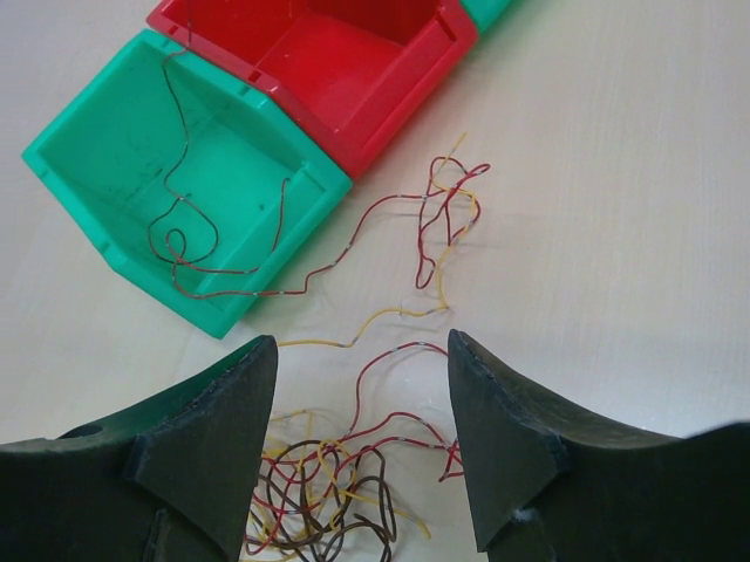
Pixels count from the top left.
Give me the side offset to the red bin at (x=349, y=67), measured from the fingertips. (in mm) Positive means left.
+14
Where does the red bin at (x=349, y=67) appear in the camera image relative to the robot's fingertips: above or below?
above
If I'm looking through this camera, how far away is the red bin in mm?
337
